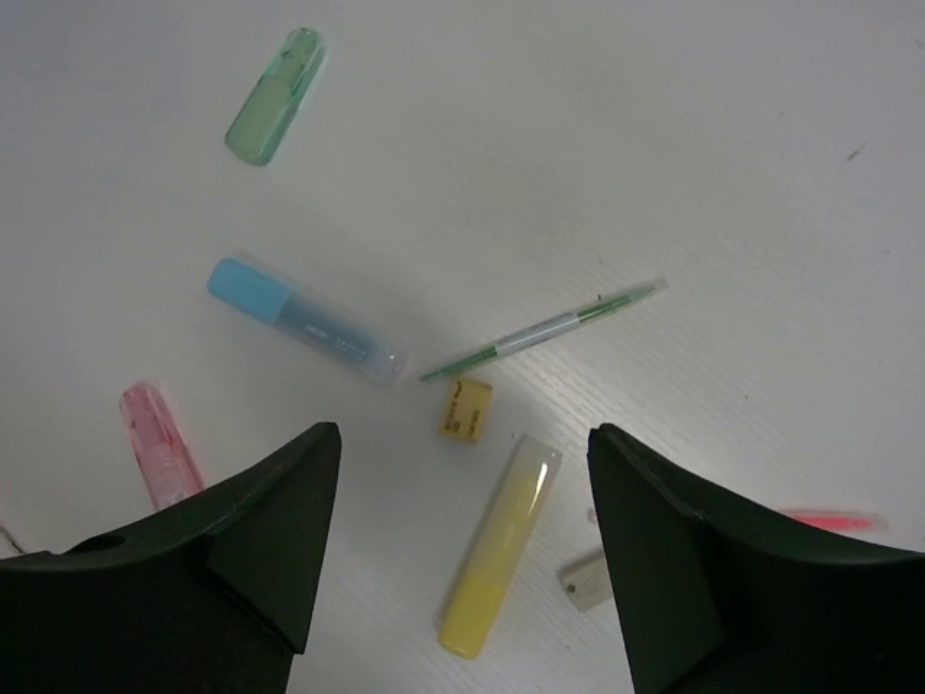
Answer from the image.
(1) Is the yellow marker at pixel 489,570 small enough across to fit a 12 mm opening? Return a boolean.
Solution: False
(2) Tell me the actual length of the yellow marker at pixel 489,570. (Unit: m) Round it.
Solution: 0.12 m.
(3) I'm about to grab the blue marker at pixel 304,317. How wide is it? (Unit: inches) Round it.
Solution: 1 in.
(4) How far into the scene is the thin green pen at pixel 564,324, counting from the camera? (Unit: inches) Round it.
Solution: 12 in.
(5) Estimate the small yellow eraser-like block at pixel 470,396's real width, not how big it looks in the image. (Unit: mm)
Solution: 21 mm.
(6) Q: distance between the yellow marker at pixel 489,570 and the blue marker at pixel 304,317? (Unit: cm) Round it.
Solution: 17 cm.
